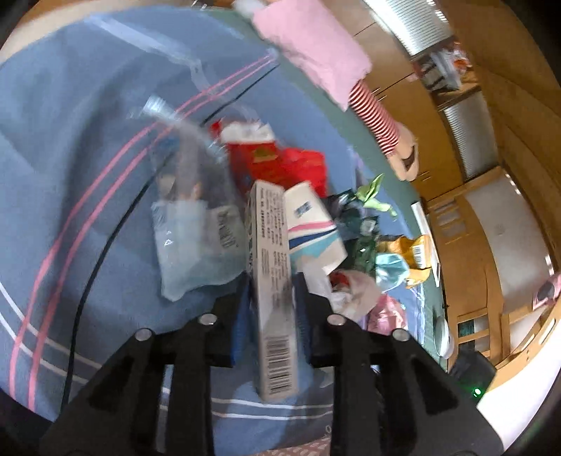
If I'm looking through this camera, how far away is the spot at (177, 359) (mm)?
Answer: about 54mm
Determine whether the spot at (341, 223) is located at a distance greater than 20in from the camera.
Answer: no
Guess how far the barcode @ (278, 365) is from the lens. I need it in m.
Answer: about 0.094m
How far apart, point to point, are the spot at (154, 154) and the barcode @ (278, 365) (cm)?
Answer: about 17.6cm
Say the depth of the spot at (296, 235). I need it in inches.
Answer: about 7.0in
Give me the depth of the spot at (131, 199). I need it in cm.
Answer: about 13.1cm
